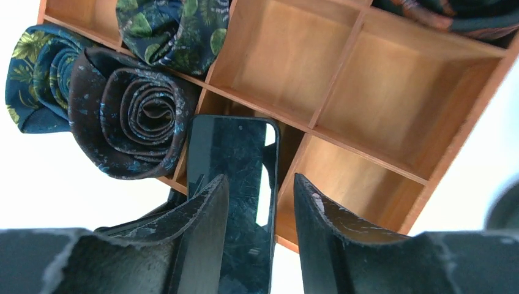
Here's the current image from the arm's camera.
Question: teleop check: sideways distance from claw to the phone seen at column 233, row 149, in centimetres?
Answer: Looks like 1.9 centimetres to the left.

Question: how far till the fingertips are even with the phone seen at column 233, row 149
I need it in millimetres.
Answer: Looks like 38 millimetres.

